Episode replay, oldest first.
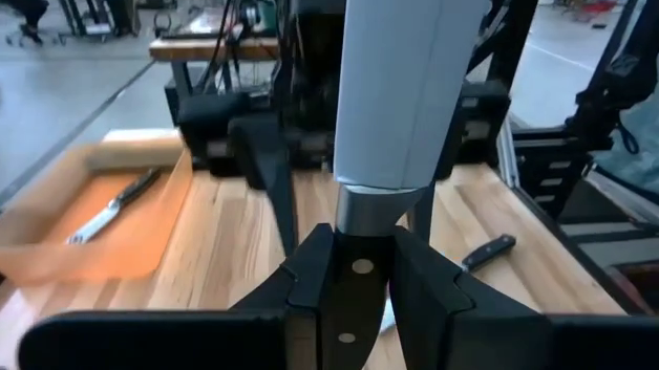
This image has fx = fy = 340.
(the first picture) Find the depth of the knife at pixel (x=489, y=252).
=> 0.45 m.
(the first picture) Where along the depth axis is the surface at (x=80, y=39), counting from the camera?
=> 5.15 m.
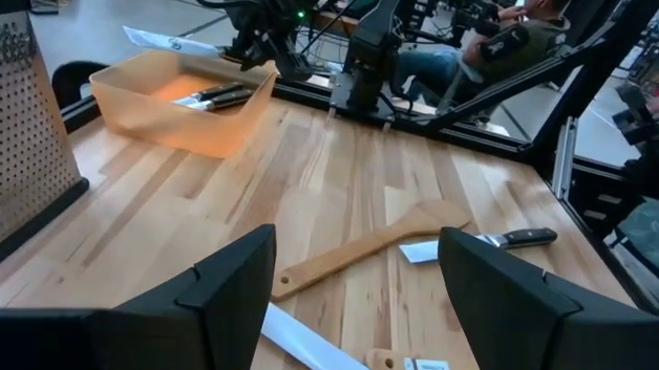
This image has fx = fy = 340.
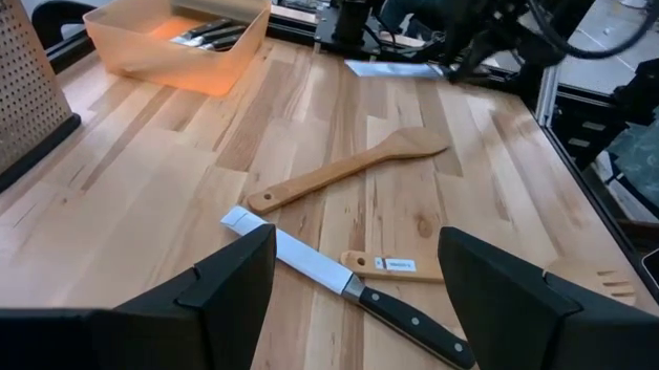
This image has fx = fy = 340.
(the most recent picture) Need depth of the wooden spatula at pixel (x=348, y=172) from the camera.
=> 0.40 m.
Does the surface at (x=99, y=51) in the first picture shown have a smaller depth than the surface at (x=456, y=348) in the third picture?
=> No.
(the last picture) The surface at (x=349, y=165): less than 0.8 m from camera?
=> Yes.
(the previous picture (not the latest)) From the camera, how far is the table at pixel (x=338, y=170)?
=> 0.51 m.
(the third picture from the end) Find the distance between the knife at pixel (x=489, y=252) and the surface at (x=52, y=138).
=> 3.22 m.
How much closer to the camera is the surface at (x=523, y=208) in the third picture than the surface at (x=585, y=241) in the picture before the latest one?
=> 0.08 m.
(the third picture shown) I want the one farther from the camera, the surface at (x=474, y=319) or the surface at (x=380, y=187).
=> The surface at (x=380, y=187).
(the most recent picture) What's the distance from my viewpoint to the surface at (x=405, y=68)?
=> 0.67 m.
